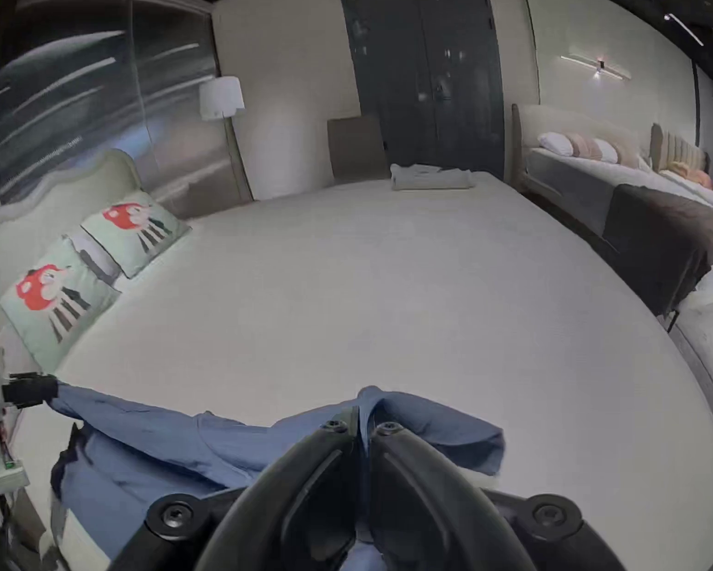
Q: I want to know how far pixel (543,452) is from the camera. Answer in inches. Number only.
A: 6.9
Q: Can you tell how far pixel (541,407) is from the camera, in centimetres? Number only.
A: 21.5
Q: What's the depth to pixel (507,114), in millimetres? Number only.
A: 2023
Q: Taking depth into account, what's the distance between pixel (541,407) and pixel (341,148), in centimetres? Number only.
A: 184.0
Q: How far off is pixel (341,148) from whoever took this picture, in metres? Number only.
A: 1.669
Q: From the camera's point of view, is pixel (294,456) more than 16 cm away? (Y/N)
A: N
